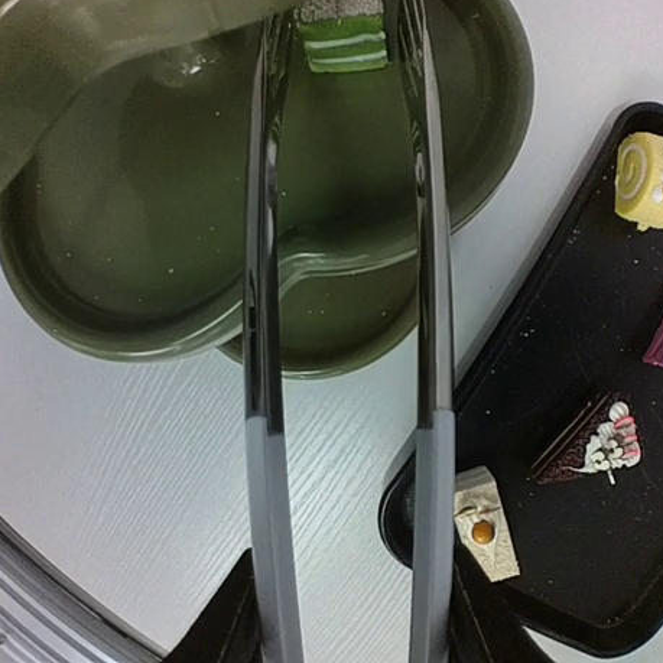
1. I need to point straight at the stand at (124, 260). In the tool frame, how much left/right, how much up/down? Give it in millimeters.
Shift 83 millimeters left and 33 millimeters up.
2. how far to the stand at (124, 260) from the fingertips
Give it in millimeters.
Looks like 132 millimeters.
